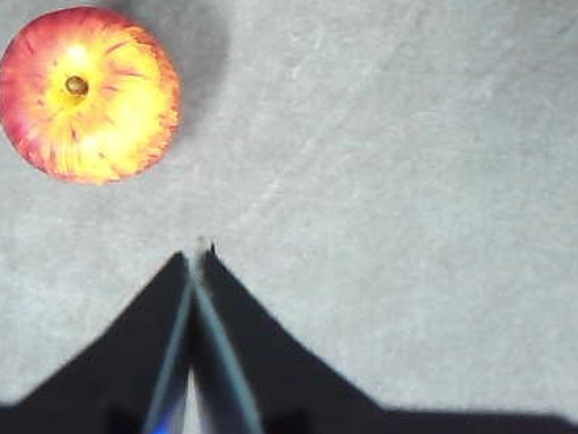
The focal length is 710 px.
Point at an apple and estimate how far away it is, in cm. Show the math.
Position in the image: (87, 87)
Edges: (87, 7), (87, 183)
Span in the image = 183 − 7 = 176 px
Actual span ≈ 7.1 cm
Distance from the camera = focal length × actual span ÷ span in the image = 710 × 7.1 ÷ 176 = 28.6 cm
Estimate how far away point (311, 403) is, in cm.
8.0
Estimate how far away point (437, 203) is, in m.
0.306
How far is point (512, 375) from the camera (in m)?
0.297
